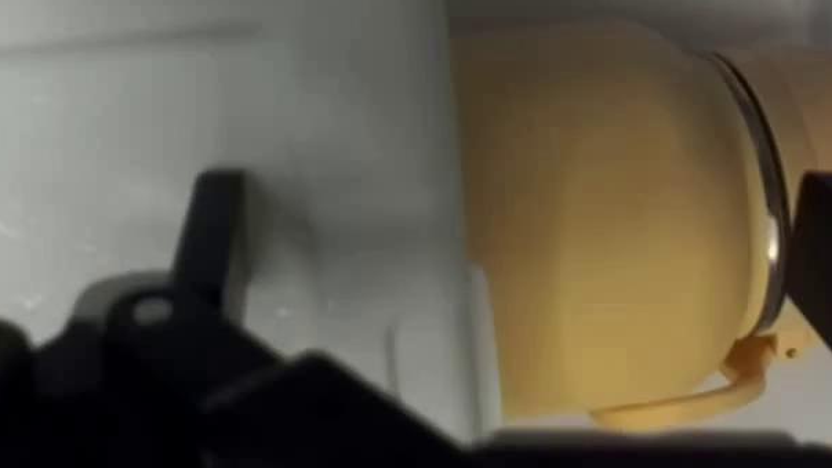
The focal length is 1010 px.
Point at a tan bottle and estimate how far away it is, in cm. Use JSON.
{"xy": [645, 144], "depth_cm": 22.1}
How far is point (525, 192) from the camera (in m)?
0.216
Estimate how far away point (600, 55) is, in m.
0.230
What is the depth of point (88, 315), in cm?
11.8
